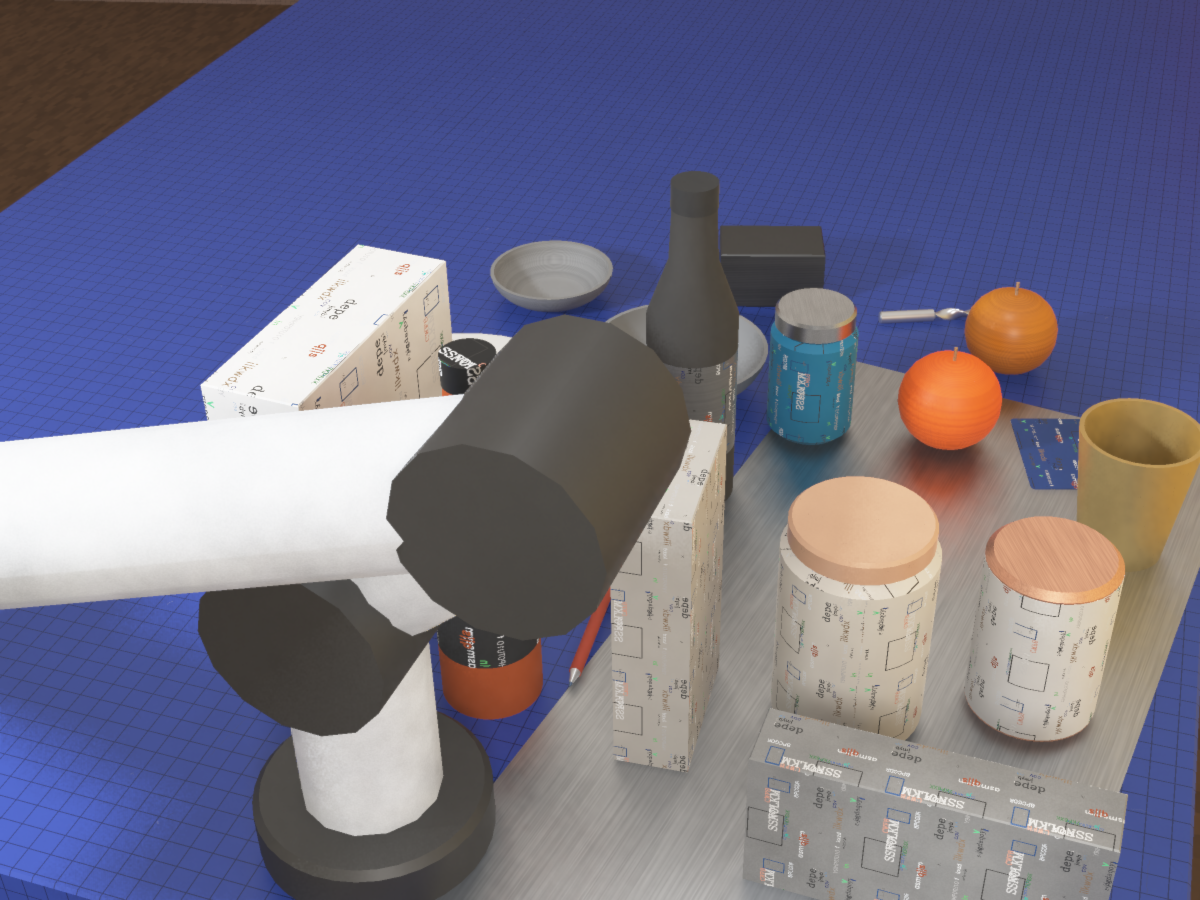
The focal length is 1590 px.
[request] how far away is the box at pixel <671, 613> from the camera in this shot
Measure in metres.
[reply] 0.820 m
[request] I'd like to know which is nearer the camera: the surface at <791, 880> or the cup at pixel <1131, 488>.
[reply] the surface at <791, 880>
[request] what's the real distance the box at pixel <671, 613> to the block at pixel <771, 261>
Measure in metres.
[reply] 0.528 m
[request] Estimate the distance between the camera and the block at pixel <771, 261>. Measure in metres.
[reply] 1.281 m
